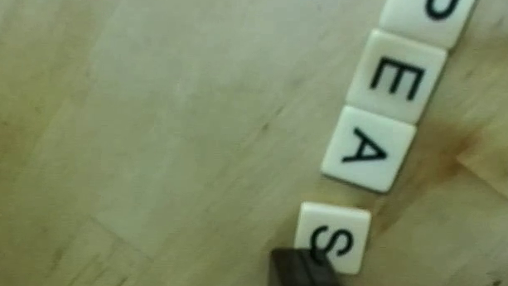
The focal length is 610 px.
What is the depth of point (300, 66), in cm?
15.4
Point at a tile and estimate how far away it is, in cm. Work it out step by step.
Location: (399, 65)
Edges: (384, 115), (408, 39)
Apparent size = sqrt((408 - 384)**2 + (115 - 39)**2) = 80 px
Real size ~ 1.8 cm
Distance from the camera = focal length * real size / apparent size = 610 * 1.8 / 80 = 13.7 cm
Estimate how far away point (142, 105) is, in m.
0.16
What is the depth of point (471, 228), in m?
0.16
